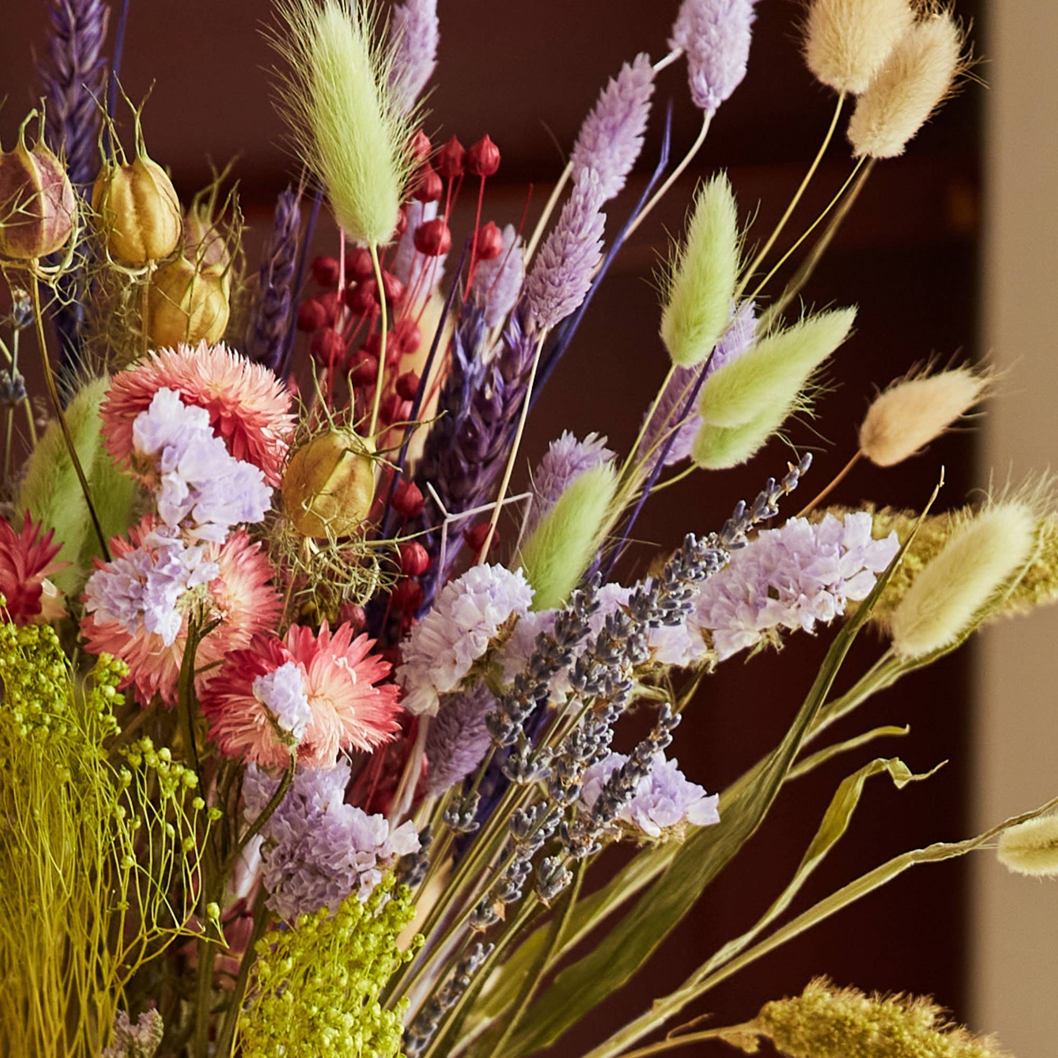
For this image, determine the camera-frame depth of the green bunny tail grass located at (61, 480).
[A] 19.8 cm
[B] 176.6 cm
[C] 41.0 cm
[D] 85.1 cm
[C]
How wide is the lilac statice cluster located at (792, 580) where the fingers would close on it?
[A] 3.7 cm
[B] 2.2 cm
[B]
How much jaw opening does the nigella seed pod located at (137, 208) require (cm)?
1.7 cm
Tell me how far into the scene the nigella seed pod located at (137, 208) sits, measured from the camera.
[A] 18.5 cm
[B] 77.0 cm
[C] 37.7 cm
[C]
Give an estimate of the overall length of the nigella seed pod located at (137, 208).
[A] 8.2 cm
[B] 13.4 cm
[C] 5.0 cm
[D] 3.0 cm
[D]
